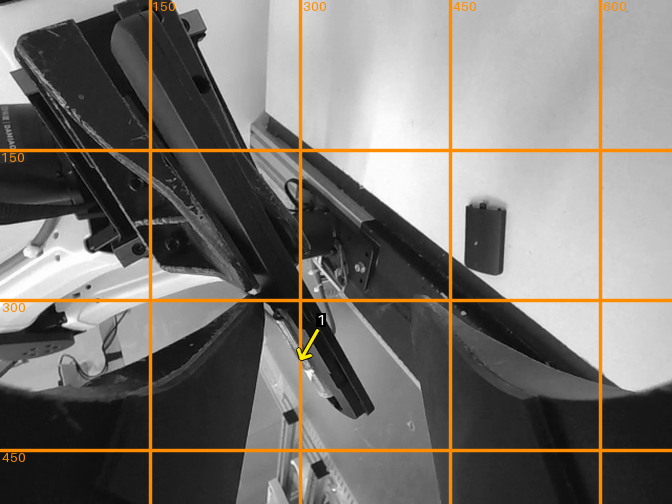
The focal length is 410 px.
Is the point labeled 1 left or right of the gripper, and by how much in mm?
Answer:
Left: 14 mm.
